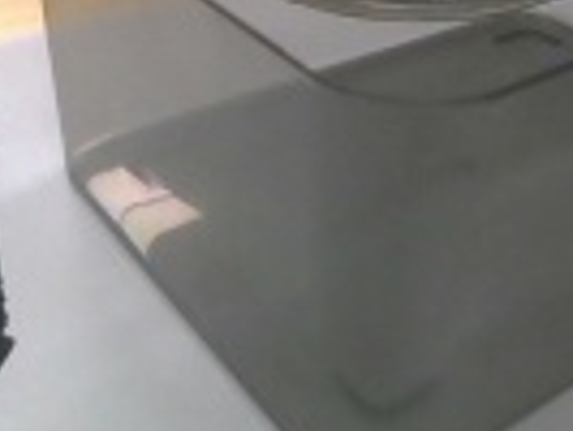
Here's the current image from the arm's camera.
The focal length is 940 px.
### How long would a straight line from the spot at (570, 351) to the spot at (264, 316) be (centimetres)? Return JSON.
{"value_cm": 7.3}

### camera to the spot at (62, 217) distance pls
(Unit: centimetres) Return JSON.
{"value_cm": 28.4}

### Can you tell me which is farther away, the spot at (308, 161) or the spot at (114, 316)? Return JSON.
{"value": "spot at (114, 316)"}

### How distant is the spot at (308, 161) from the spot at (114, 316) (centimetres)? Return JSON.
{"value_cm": 10.1}

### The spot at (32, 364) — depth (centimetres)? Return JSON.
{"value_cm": 23.9}

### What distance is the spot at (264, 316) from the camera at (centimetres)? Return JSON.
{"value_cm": 20.8}

